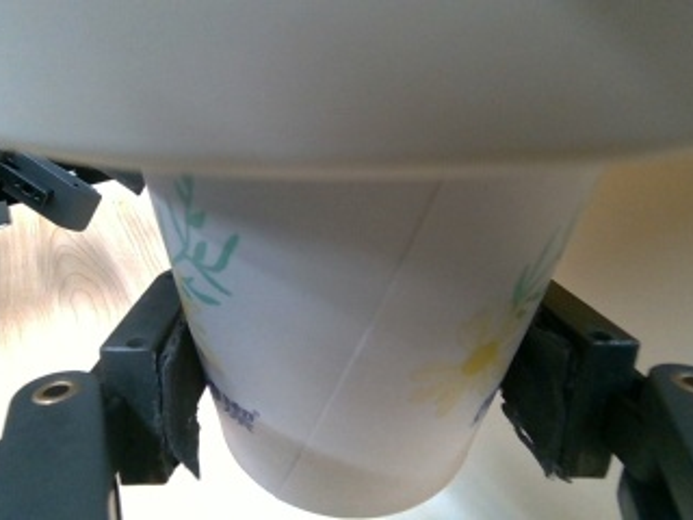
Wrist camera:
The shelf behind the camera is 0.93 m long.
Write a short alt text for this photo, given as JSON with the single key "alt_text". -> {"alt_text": "A white cup with yellow flowers and green leaves held between two black gripper jaws"}
How much further away from here is the spot at pixel column 135, row 250 than the lowest cup seen at column 358, row 269 in centimetres? -> 27.1
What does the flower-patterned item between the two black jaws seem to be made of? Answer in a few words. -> Paper or thin card
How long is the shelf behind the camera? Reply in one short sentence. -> The shelf behind the camera is 0.93 m long.
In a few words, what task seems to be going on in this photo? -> Gripping a cup
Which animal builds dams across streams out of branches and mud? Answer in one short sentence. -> The beaver builds dams across streams.
